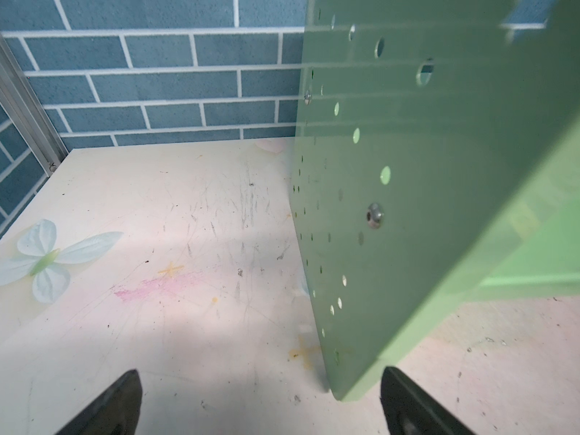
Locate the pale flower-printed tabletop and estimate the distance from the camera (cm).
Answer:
(185,338), 17.3 cm

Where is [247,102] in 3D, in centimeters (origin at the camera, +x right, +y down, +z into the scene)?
(-7.4, -17.5, 41.2)

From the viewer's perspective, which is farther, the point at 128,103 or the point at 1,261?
the point at 128,103

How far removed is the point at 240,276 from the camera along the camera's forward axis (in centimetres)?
21.9

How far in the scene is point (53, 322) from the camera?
0.561 feet

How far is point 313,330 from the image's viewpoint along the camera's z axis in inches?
7.47

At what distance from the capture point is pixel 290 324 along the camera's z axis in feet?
0.63

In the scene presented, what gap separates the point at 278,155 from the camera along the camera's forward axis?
38.3 centimetres

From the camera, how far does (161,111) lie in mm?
387

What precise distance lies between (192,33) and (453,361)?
445 mm

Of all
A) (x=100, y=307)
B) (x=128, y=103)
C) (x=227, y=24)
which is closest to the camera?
(x=100, y=307)

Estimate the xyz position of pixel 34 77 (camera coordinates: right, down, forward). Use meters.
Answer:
(-0.362, -0.187, 0.319)

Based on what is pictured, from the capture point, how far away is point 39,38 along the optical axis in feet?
0.98

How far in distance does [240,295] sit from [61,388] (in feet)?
0.45

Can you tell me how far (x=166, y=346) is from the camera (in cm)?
16.8

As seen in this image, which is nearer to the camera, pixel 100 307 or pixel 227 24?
pixel 100 307

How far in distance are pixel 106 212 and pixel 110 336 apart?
0.15 meters

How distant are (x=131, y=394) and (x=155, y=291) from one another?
0.14 metres
